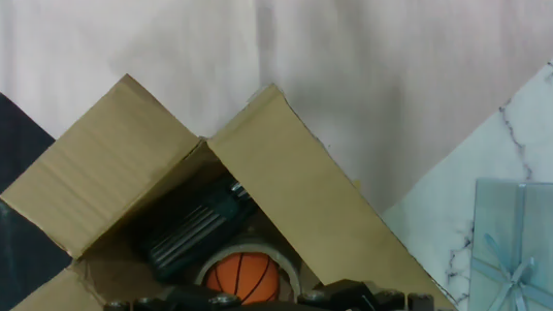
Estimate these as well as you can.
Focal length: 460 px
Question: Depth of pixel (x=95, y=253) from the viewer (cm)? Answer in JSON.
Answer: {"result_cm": 30.6}

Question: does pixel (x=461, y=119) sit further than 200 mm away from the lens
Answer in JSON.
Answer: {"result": true}

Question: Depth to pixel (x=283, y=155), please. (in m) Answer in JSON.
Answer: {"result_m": 0.265}

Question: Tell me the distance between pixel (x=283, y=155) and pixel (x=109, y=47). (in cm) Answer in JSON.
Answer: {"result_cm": 24.2}

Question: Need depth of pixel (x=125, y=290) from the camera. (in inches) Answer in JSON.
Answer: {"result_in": 12.3}

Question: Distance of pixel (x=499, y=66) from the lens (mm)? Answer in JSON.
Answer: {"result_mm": 428}

